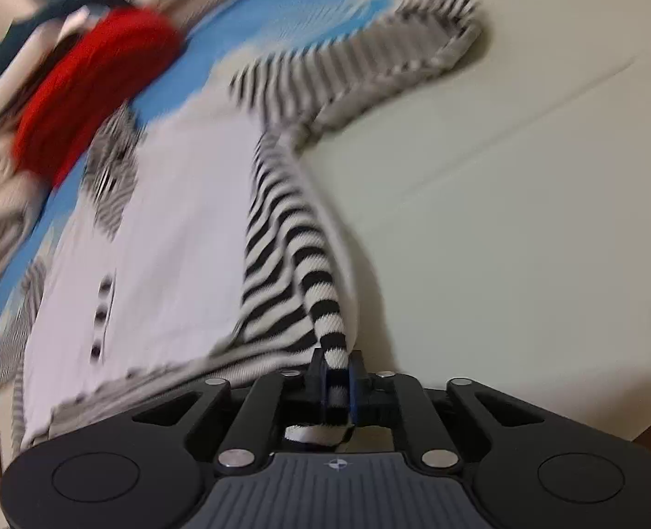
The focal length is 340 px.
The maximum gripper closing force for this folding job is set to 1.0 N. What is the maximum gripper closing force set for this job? The maximum gripper closing force is set to 1.0 N.
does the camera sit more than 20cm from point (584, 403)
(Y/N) N
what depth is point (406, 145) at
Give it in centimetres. 23.3cm
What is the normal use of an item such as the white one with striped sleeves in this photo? It is normally worn on the upper body as clothing.
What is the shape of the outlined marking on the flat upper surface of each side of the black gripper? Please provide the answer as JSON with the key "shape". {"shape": "oval"}
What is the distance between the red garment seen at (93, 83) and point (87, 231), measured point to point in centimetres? 50.3cm
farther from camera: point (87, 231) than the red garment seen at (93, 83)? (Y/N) N
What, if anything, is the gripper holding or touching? The gripper is holding part of a black-and-white striped fabric between its fingers.
